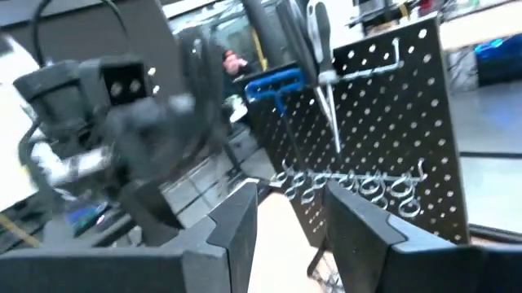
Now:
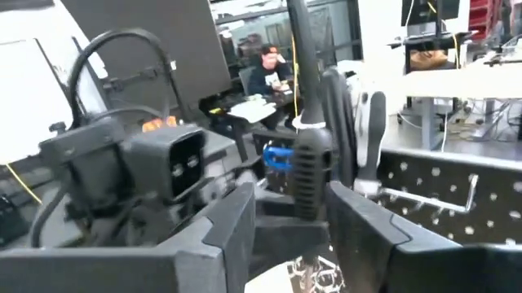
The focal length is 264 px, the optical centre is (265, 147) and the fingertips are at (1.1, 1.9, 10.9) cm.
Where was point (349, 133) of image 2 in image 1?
[306, 41]
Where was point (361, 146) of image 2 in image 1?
[316, 46]
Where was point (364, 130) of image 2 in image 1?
[316, 33]
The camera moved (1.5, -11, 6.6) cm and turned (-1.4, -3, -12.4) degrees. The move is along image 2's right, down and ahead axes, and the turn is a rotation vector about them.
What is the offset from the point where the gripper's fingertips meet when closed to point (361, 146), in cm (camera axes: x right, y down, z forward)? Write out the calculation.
In image 1: (316, 46)
Lens distortion: small
Without the rotation = (316, 46) rotated by (1.4, 3, 12.4) degrees = (353, 52)
Disparity in y = 52 - 146 = -94 px
Pixels from centre = 52 - 147 = -95 px
Depth = (focal length * move down - pixels from centre * move ahead) / disparity = (264 * (-11) - (-95) * 6.6) / (-94) = (-2904 - (-627)) / (-94) = -2277 / (-94) = 24.2 cm
Right of the camera = (x - centre x) * depth / focal length = (361 - 265) * 24.2 / 264 = 8.8 cm
Down from the camera = (y - centre y) * depth / focal length = (146 - 147) * 24.2 / 264 = -0.1 cm
From the fingertips = (right, down, depth) - fingertips = (8.8, -0.1, 24.2) - (1.1, 1.9, 10.9) = (7.7, -2.0, 13.3) cm
Between the fingers? no
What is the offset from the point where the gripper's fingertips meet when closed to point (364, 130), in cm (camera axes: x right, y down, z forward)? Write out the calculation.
In image 1: (316, 33)
Lens distortion: small
Without the rotation = (316, 33) rotated by (1.4, 3, 12.4) degrees = (356, 39)
Disparity in y = 39 - 130 = -91 px
Pixels from centre = 39 - 147 = -108 px
Depth = (focal length * move down - pixels from centre * move ahead) / disparity = (264 * (-11) - (-108) * 6.6) / (-91) = (-2904 - (-712.8)) / (-91) = -2191.2 / (-91) = 24.1 cm
Right of the camera = (x - centre x) * depth / focal length = (364 - 265) * 24.1 / 264 = 9.0 cm
Down from the camera = (y - centre y) * depth / focal length = (130 - 147) * 24.1 / 264 = -1.6 cm
From the fingertips = (right, down, depth) - fingertips = (9.0, -1.6, 24.1) - (1.1, 1.9, 10.9) = (7.9, -3.5, 13.2) cm
Between the fingers? no
